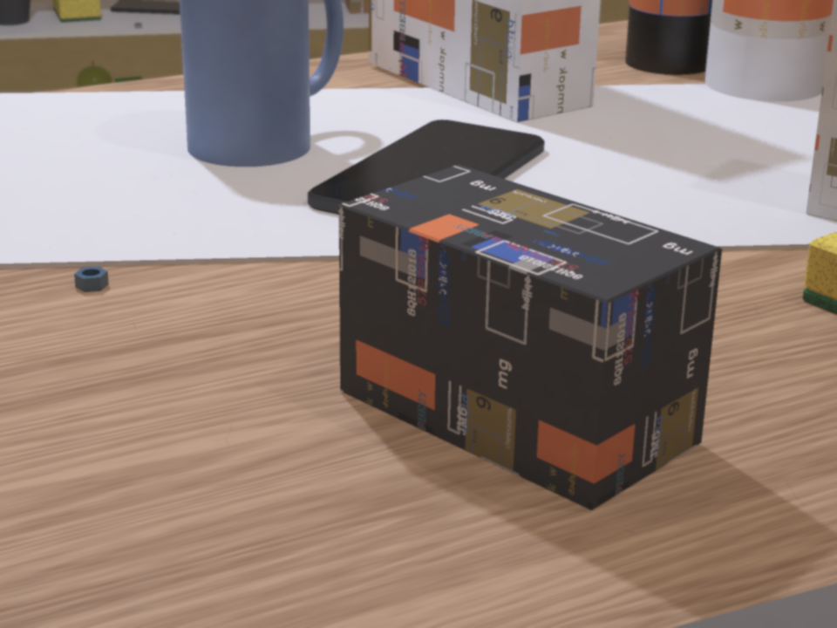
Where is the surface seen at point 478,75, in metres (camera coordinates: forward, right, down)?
(0.917, 0.036, -0.146)

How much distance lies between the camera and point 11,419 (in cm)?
56.0

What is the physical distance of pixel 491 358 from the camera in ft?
1.704

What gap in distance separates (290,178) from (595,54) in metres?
0.226

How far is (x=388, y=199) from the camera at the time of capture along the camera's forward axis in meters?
0.556

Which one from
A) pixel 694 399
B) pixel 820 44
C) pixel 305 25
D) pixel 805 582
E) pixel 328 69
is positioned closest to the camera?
pixel 805 582

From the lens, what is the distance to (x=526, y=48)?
88.1 cm

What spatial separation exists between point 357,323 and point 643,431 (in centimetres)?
11.7

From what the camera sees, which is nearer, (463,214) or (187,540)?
(187,540)

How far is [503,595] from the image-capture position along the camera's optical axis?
463mm

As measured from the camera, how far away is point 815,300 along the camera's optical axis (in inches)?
26.12

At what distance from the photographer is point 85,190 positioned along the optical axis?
779 mm

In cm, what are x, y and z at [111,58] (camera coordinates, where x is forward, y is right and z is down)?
(449.5, -92.0, -76.6)

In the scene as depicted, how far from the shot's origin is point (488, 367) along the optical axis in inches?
20.53

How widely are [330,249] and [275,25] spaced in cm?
14.8

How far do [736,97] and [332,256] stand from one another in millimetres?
365

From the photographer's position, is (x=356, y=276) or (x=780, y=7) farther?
(x=780, y=7)
